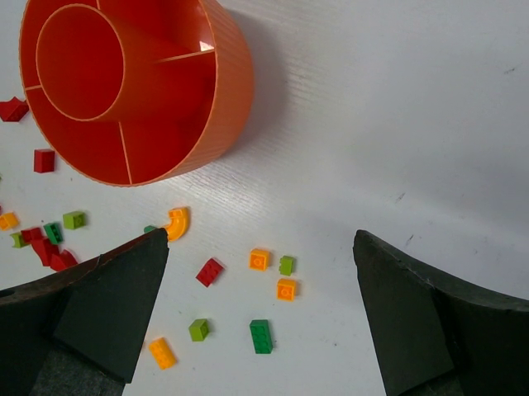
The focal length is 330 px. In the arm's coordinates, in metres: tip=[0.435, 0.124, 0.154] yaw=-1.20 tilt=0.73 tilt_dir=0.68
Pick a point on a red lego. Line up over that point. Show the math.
Red lego: pixel (212, 268)
Where the gripper would land: (309, 189)
Offset right in the image ≈ -0.092 m
Offset up in the image ≈ -0.080 m
Image right, in the arm's axes = (cos(yaw), sin(yaw)) = (cos(-1.20), sin(-1.20)) = (0.362, -0.932)
Image up, in the arm's axes = (-sin(yaw), cos(yaw)) = (0.932, 0.362)
Move = offset right * image right + offset up * image up = -0.092 * (0.362, -0.932) + (-0.080) * (0.932, 0.362) = (-0.108, 0.057) m
Target = tip + move = (0.435, 0.124) + (-0.108, 0.057) = (0.327, 0.181) m
Distance to move = sqrt((-0.108)^2 + 0.057^2) = 0.122 m
Lined up before the move (within 0.02 m)? 0.122 >= 0.02, so no
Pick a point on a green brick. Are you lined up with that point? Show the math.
Green brick: pixel (199, 330)
Where the gripper would land: (309, 189)
Offset right in the image ≈ -0.106 m
Offset up in the image ≈ -0.146 m
Image right, in the arm's axes = (cos(yaw), sin(yaw)) = (cos(-1.20), sin(-1.20)) = (0.362, -0.932)
Image up, in the arm's axes = (-sin(yaw), cos(yaw)) = (0.932, 0.362)
Move = offset right * image right + offset up * image up = -0.106 * (0.362, -0.932) + (-0.146) * (0.932, 0.362) = (-0.174, 0.046) m
Target = tip + move = (0.435, 0.124) + (-0.174, 0.046) = (0.261, 0.170) m
Distance to move = sqrt((-0.174)^2 + 0.046^2) = 0.180 m
Lined up (within 0.02 m)? 0.180 >= 0.02, so no
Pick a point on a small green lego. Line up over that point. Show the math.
Small green lego: pixel (74, 220)
Where the gripper would land: (309, 189)
Offset right in the image ≈ -0.249 m
Offset up in the image ≈ -0.042 m
Image right, in the arm's axes = (cos(yaw), sin(yaw)) = (cos(-1.20), sin(-1.20)) = (0.362, -0.932)
Image up, in the arm's axes = (-sin(yaw), cos(yaw)) = (0.932, 0.362)
Move = offset right * image right + offset up * image up = -0.249 * (0.362, -0.932) + (-0.042) * (0.932, 0.362) = (-0.129, 0.217) m
Target = tip + move = (0.435, 0.124) + (-0.129, 0.217) = (0.306, 0.341) m
Distance to move = sqrt((-0.129)^2 + 0.217^2) = 0.252 m
Lined up before the move (within 0.02 m)? 0.252 >= 0.02, so no
